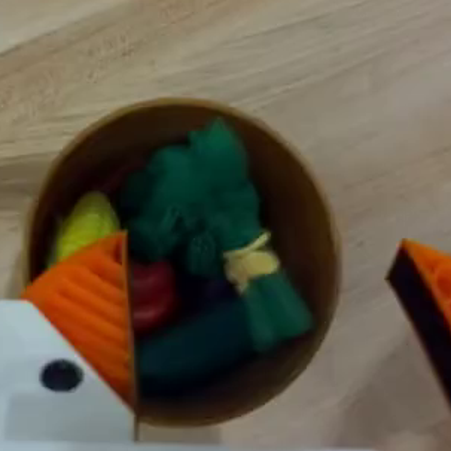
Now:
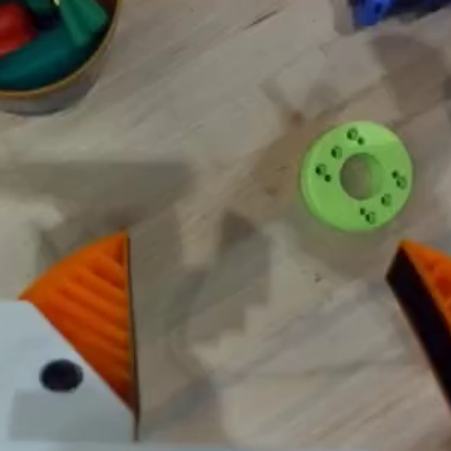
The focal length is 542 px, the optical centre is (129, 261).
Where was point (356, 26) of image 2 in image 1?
out of view
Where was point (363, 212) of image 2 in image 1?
out of view
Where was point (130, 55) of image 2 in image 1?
hidden
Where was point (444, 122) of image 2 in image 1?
out of view
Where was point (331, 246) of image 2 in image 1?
out of view
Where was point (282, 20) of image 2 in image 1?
out of view
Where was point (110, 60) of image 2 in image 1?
hidden
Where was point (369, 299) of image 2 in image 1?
out of view
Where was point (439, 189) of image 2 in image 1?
out of view
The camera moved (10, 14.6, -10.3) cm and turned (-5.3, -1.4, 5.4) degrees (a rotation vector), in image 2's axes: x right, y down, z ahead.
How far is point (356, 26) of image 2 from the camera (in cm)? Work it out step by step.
Match in image 1: out of view, so can't triangulate
Estimated depth ≈ 44.7 cm
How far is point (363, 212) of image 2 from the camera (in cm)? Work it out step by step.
Match in image 1: out of view, so can't triangulate
Estimated depth ≈ 43.9 cm
